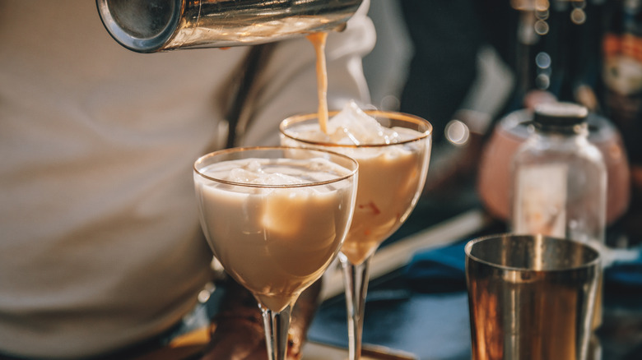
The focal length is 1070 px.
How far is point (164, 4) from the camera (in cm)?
54.8
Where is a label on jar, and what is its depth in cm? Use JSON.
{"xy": [541, 200], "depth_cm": 84.6}
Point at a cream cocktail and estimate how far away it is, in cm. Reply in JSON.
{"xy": [376, 168], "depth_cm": 64.3}
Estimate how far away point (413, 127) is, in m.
0.69
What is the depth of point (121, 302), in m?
0.78
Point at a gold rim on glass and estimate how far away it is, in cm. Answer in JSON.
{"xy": [277, 148], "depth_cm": 63.1}
